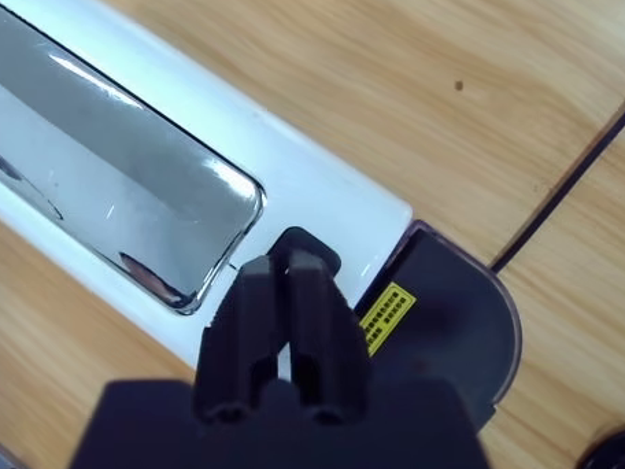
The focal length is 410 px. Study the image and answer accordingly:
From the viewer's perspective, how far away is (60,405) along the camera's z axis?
0.35 metres

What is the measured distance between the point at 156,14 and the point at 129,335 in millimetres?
286

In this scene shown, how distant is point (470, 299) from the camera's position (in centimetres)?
16.9

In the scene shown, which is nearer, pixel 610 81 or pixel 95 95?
pixel 95 95

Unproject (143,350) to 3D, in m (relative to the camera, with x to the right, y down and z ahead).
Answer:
(-0.154, 0.105, 0.351)

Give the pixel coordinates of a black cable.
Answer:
(596, 155)

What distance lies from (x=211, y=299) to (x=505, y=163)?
28.6 centimetres

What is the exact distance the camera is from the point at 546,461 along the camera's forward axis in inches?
12.47

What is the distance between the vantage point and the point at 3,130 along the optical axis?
133 mm

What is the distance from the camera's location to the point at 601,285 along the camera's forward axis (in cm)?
32.4

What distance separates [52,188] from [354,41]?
0.945 feet

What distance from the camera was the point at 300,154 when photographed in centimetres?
13.9

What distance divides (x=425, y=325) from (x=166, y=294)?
0.344ft

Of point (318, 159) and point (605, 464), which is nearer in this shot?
point (318, 159)

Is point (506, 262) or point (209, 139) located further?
point (506, 262)

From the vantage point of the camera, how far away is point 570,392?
0.32 metres

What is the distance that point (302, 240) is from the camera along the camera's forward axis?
0.411ft

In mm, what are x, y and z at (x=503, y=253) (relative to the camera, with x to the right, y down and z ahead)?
(149, 15, 332)
